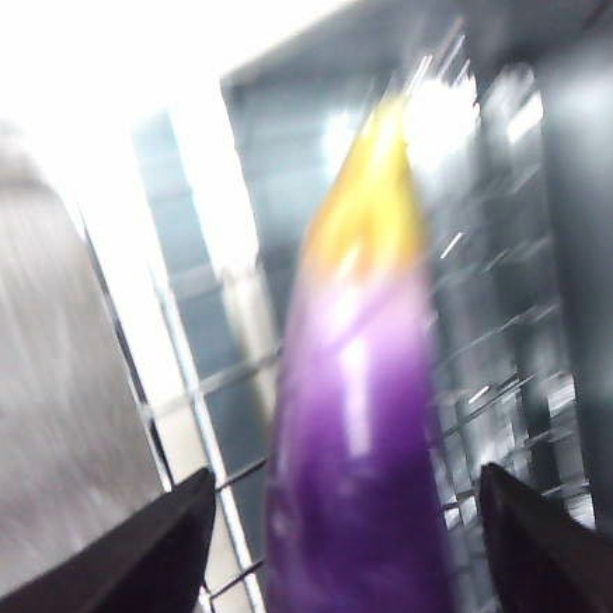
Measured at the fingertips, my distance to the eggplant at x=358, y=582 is 2 centimeters.
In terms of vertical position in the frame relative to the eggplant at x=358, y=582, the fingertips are further up.
